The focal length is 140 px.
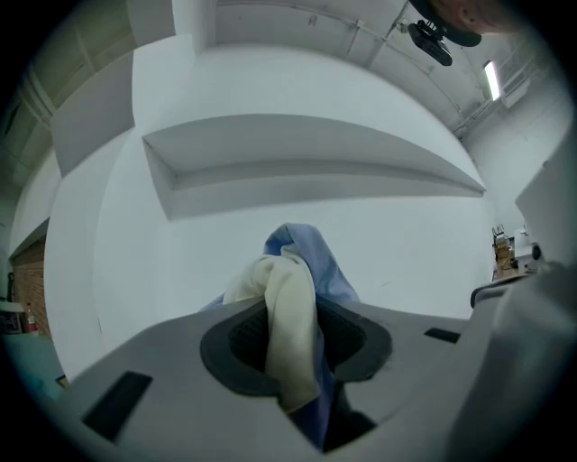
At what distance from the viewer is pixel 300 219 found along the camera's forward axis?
352 mm

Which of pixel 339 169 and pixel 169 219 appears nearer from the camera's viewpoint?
pixel 169 219

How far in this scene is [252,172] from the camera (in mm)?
364

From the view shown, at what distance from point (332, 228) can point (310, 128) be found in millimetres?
265

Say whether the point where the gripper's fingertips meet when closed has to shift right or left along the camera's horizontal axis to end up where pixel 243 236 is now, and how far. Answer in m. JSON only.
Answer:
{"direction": "left", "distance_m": 0.119}

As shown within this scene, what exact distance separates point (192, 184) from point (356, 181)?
1.682 feet

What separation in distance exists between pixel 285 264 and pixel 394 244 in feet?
1.478

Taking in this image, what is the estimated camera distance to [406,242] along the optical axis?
406mm

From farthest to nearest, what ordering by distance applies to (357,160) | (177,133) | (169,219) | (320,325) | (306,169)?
1. (357,160)
2. (306,169)
3. (169,219)
4. (177,133)
5. (320,325)

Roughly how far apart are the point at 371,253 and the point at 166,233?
563 millimetres

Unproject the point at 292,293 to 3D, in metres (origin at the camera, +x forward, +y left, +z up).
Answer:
(0.098, -0.001, -0.050)

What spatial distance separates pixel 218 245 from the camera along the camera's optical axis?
29.6cm

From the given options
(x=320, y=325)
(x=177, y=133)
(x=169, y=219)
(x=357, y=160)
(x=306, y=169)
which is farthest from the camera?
(x=357, y=160)

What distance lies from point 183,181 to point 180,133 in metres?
0.145

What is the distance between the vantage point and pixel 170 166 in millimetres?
284

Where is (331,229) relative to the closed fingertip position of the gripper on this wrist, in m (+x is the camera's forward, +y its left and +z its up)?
(0.251, -0.102, 0.051)

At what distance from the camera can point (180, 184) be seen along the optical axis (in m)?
0.315

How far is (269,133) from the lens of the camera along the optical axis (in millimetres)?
284

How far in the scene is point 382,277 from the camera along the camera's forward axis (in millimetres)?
351

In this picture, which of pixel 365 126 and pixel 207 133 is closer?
pixel 207 133

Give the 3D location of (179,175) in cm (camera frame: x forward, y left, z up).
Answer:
(32.1, 32.6, 15.7)

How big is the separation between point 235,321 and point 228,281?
24.6 cm

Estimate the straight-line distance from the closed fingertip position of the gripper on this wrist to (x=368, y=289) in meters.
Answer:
0.326

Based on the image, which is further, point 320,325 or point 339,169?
point 339,169

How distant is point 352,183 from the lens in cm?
42.3

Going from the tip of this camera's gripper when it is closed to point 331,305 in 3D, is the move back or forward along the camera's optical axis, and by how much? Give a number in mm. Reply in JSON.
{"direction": "back", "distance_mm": 24}

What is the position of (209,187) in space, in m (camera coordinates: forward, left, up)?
(0.330, 0.220, 0.113)
